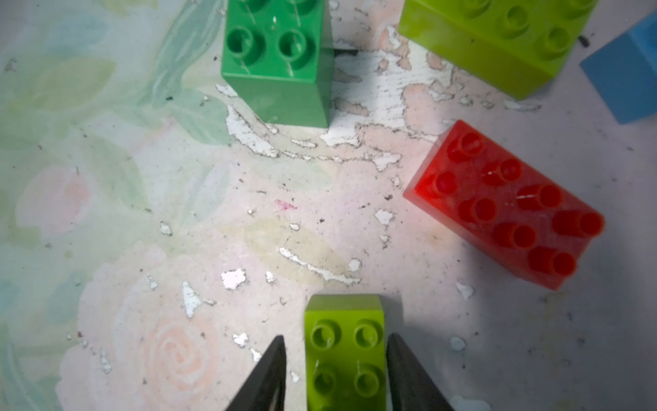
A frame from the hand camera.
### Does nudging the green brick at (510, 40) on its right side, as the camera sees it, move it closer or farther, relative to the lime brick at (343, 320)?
closer

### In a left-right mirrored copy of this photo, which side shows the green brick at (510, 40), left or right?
left

